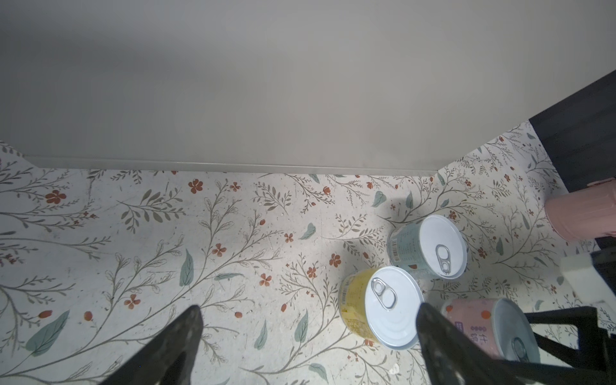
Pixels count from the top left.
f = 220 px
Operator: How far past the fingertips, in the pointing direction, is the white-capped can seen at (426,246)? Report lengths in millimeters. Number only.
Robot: 148
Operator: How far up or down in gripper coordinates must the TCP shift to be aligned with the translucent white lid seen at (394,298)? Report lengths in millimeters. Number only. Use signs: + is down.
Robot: 111
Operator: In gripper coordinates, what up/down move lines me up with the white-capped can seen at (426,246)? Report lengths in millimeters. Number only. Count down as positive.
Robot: 88
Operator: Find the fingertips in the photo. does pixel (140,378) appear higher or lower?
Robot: lower
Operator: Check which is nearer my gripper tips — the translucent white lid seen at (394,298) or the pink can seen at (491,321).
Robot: translucent white lid
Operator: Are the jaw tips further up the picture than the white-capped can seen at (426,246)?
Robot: no
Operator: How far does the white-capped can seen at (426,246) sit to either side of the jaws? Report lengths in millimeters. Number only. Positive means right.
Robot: 149
